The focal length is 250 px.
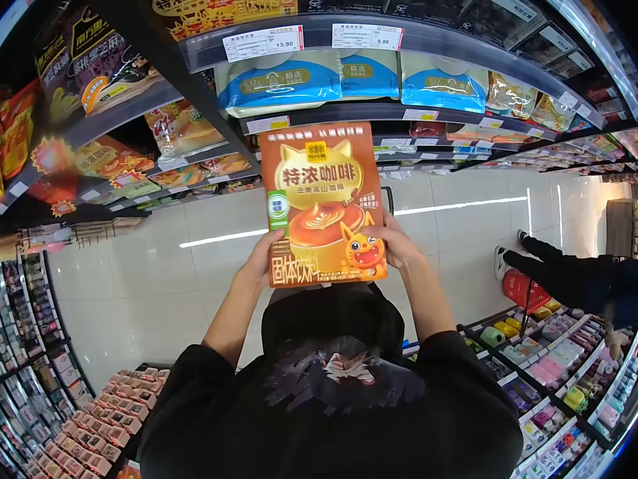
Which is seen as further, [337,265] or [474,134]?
[474,134]

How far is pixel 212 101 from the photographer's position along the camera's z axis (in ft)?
1.161

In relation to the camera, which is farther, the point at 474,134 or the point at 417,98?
the point at 474,134

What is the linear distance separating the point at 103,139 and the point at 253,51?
0.435m

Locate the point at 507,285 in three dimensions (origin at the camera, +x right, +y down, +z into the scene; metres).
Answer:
(1.435, 0.336, 1.429)

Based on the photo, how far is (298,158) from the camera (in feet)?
1.329

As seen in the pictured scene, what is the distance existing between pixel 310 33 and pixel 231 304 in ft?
1.443

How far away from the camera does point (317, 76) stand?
0.390m

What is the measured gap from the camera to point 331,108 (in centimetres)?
48.6

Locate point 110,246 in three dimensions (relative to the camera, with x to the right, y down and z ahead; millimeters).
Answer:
(-1543, 48, 1340)

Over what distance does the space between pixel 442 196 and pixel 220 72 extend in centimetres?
148.2

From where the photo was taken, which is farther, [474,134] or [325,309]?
[474,134]

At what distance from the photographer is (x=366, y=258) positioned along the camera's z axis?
0.400 meters

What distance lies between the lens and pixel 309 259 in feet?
1.312

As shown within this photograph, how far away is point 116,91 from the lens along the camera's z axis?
222 mm

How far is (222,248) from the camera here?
1317 mm

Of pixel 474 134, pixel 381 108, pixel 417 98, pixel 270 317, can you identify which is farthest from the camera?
pixel 474 134

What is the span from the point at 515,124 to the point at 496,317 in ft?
4.953

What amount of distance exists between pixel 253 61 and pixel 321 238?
36.6 cm

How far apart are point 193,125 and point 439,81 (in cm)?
59.3

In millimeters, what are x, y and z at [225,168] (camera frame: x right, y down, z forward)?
(-349, -269, 853)

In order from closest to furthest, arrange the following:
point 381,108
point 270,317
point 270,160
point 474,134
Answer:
point 270,160, point 381,108, point 270,317, point 474,134

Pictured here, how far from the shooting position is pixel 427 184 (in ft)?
4.639
